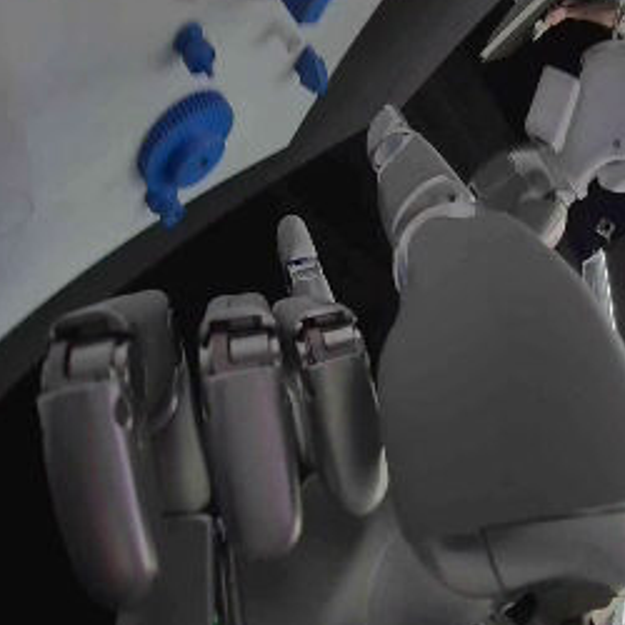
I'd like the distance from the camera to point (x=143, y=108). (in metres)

Around 0.142 m.

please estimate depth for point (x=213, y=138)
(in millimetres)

Roughly 182 mm from the viewpoint.

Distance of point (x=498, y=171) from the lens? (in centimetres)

Around 24.9 cm.

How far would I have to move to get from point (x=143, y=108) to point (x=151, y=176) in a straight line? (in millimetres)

It's about 38 mm.

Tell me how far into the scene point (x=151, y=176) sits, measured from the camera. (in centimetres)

About 17.5 cm from the camera.

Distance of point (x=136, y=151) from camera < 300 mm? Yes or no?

Yes.

